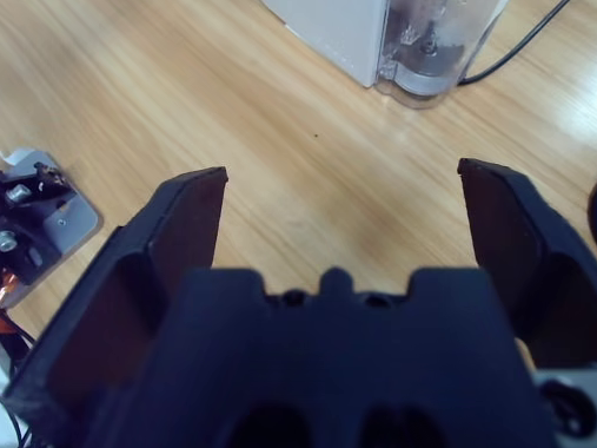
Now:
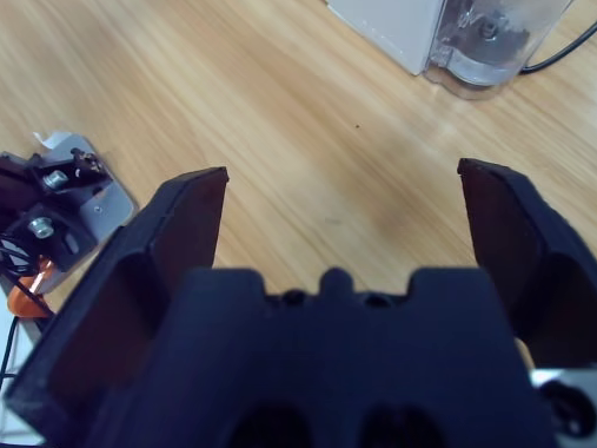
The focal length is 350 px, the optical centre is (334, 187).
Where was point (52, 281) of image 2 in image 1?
[15, 295]
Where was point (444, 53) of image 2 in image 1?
[390, 67]
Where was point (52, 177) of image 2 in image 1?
[15, 191]
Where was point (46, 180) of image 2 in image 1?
[9, 194]
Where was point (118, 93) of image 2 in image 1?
[81, 109]
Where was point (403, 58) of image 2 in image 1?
[354, 72]
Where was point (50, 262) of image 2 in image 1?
[13, 276]
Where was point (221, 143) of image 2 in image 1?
[186, 155]
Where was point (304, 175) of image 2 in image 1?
[266, 181]
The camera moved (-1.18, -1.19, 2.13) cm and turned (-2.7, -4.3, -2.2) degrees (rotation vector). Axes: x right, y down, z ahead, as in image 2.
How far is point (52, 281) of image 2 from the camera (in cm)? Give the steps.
Same point in image 1: (15, 295)
Lens distortion: too large to triangulate
Depth by eye ≈ 29.5 cm
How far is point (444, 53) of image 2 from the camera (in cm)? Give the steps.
Same point in image 1: (390, 67)
Lens distortion: small
Corrected for the turn = (390, 67) rotated by (2.7, 4.3, 2.2) degrees = (424, 49)
Disparity in x = 424 - 444 = -20 px
Pixels from centre = 424 - 334 = 90 px
Depth = (focal length × move right - pixels from centre × move ahead) / disparity = (350 × (-1.18) - 90 × 2.13) / (-20) = (-413 - 191.7) / (-20) = -604.7 / (-20) = 30.2 cm
